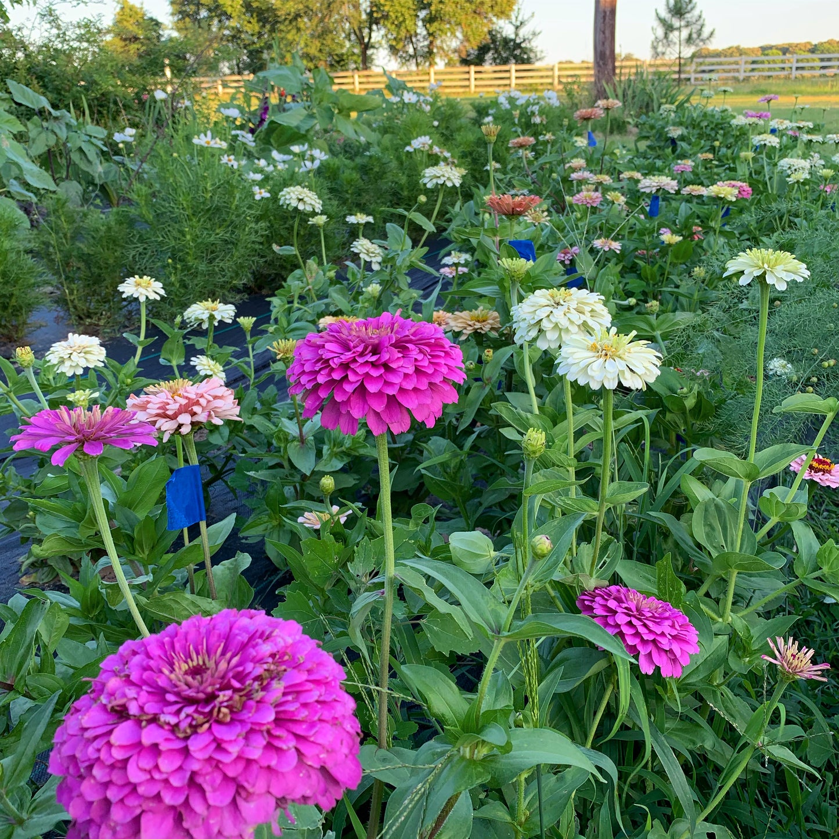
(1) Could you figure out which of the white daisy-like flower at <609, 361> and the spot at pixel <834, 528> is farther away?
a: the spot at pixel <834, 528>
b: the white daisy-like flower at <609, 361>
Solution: a
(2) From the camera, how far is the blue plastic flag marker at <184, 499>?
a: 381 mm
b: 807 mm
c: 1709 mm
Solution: b
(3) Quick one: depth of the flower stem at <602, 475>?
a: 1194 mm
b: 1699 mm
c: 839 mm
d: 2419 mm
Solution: c
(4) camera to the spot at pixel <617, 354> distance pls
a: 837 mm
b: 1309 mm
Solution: a
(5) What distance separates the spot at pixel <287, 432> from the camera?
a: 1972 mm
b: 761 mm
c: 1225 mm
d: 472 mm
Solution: c
